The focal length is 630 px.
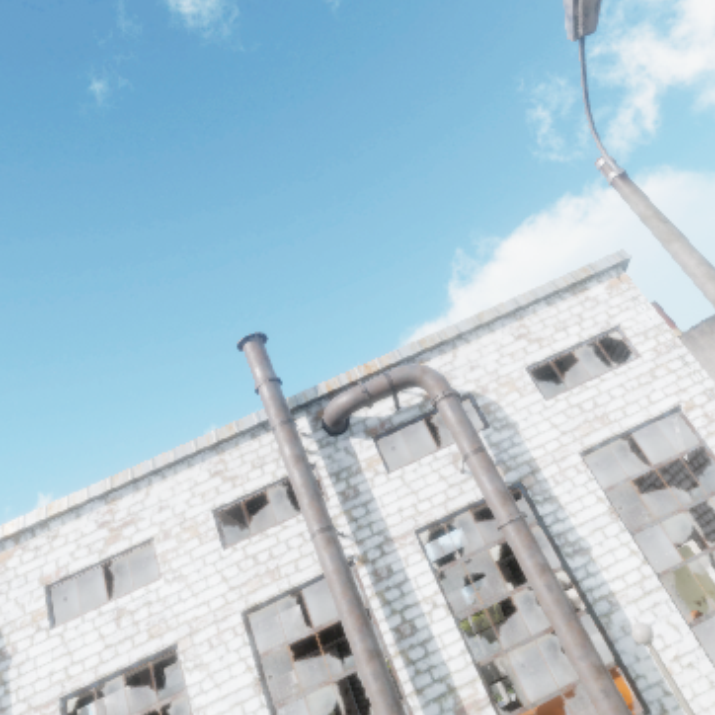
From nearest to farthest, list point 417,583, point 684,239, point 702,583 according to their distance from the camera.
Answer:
point 684,239
point 417,583
point 702,583

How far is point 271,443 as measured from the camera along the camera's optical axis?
17.2 metres

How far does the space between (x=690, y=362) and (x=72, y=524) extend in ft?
54.7

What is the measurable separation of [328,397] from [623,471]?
42.3 ft

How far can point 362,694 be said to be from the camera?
31.2m

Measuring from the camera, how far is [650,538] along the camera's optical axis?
80.9 ft

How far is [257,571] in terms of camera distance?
628 inches

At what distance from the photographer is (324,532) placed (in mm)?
14866

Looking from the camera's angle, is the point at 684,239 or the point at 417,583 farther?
the point at 417,583

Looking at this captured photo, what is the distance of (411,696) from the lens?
1452 centimetres

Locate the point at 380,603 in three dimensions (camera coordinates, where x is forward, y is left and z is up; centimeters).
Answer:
(1533, -51, -560)

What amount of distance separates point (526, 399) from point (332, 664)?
19882 mm

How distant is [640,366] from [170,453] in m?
12.6

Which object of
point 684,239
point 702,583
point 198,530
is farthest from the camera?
point 702,583

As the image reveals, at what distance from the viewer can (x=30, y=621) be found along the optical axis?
16.1m

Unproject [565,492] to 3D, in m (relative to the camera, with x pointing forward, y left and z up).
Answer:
(15.79, -5.00, -3.20)

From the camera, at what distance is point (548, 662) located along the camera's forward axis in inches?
1183

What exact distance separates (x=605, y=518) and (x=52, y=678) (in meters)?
13.5

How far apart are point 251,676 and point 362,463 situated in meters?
5.34

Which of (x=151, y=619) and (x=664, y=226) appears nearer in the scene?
(x=664, y=226)

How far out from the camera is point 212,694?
15.0m

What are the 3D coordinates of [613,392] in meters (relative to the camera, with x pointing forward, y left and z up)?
(16.65, -6.59, -0.84)

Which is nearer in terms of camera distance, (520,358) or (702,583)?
(520,358)
